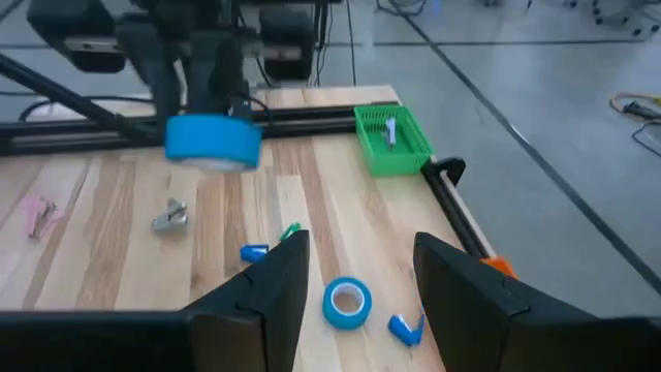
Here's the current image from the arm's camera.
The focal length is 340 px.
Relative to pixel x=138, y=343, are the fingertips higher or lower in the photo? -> higher
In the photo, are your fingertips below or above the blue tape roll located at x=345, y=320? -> above
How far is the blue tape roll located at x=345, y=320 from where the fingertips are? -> 32.9 cm
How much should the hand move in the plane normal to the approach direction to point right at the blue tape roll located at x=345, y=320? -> right: 0.6 cm; down: 23.8 cm
